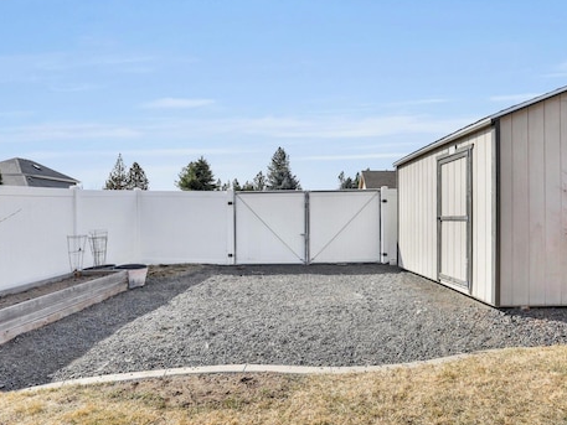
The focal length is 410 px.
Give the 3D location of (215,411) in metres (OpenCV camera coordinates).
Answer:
(-0.44, 1.32, 2.72)

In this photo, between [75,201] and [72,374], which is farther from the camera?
[75,201]

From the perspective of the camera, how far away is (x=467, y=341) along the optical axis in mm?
4170

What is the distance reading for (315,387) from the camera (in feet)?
10.1

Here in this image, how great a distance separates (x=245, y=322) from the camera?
5.08 meters

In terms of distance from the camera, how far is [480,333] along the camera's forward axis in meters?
4.40

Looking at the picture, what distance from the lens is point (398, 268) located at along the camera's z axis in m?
9.55

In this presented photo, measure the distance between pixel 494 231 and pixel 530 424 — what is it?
10.7ft

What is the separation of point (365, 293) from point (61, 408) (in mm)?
4834

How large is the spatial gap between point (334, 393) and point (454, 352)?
62.7 inches

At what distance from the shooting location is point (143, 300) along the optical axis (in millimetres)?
6704

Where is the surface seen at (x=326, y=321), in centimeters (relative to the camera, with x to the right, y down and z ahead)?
(55, 135, 501)

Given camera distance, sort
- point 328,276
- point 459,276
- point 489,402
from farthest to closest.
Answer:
1. point 328,276
2. point 459,276
3. point 489,402

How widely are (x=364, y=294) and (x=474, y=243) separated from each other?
194 centimetres

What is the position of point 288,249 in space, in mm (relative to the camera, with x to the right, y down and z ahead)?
(152, 960, 10446)

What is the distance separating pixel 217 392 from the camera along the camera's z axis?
304cm

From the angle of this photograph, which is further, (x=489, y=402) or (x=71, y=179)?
(x=71, y=179)

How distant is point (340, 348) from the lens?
3993 mm

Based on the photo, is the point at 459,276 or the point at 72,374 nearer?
the point at 72,374

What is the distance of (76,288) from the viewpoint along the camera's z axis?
6.10m

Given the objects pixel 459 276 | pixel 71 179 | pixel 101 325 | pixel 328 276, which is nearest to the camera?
pixel 101 325

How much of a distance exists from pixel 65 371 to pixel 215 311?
7.27 ft

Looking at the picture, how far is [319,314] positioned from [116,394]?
113 inches
